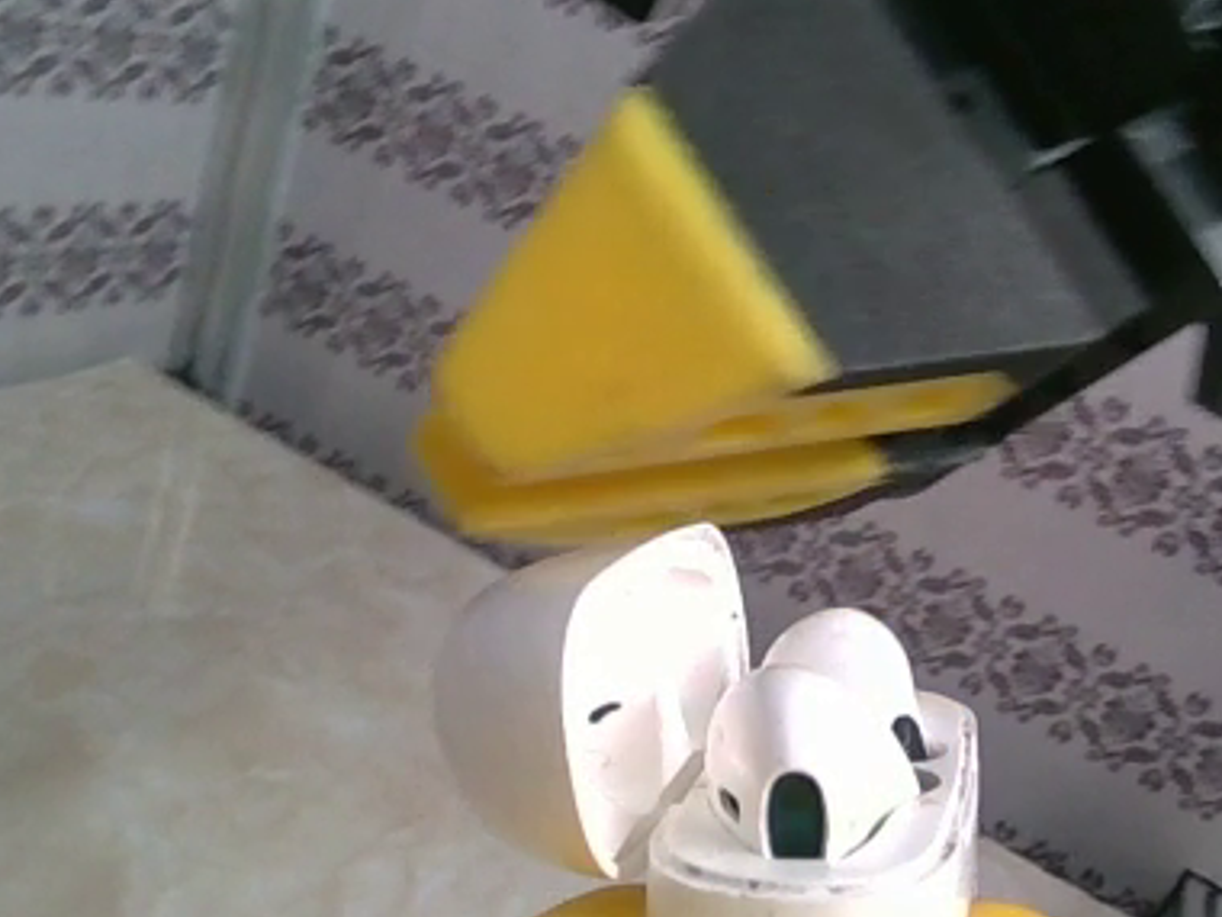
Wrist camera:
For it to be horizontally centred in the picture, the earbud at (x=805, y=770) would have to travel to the left.
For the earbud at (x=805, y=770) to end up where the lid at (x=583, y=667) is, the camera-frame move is 1.4 cm to the left, 0.6 cm up and 0.3 cm forward.
